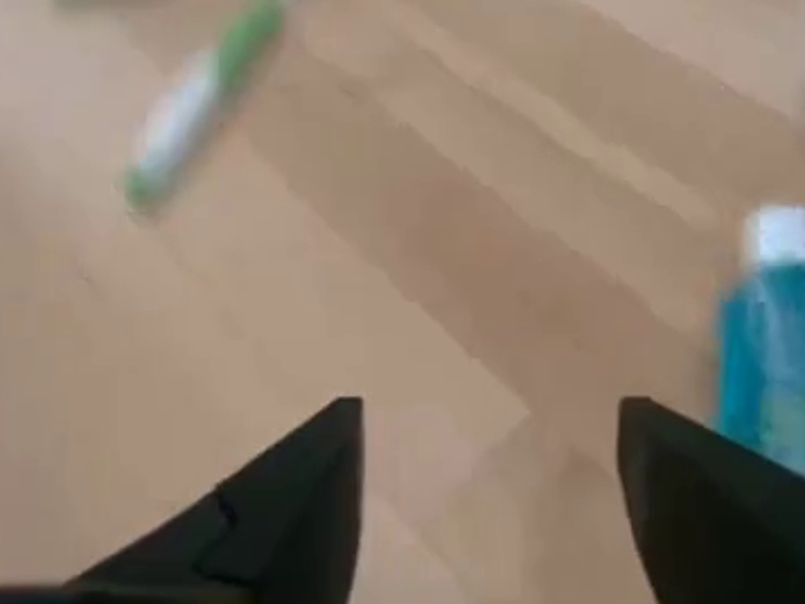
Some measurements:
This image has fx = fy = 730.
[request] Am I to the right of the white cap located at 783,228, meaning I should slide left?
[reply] No
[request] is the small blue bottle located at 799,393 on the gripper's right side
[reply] Yes
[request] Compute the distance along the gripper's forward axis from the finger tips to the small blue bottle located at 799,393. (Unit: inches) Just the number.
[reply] 2.7
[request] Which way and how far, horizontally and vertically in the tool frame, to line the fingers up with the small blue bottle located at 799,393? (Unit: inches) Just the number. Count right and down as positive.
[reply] (3.3, 1.2)
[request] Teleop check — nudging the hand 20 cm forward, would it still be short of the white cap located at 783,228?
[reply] No
